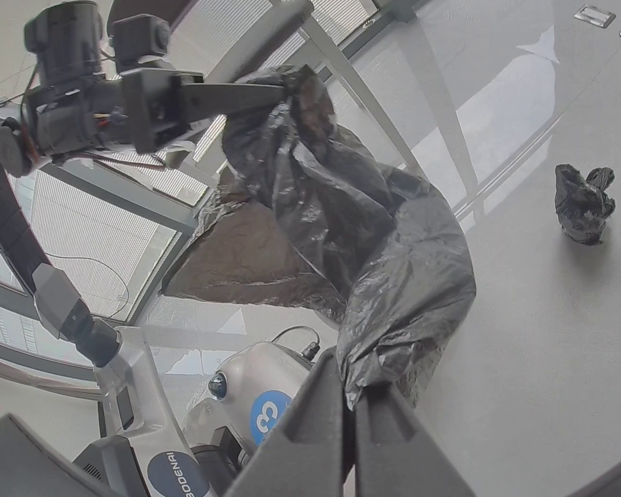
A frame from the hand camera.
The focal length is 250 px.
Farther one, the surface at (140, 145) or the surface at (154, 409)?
the surface at (154, 409)
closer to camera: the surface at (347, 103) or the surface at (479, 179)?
the surface at (479, 179)
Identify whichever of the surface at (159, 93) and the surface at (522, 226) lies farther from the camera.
the surface at (522, 226)
